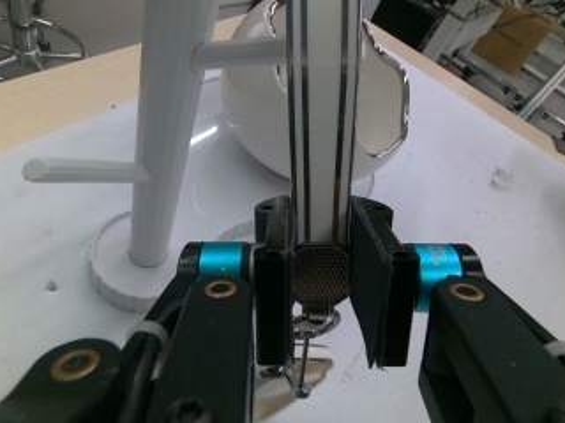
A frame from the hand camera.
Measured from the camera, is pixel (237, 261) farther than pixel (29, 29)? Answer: No
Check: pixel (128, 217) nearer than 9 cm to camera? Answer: No
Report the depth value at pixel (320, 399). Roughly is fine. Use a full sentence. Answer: The estimated depth of pixel (320, 399) from the camera is 20 cm.
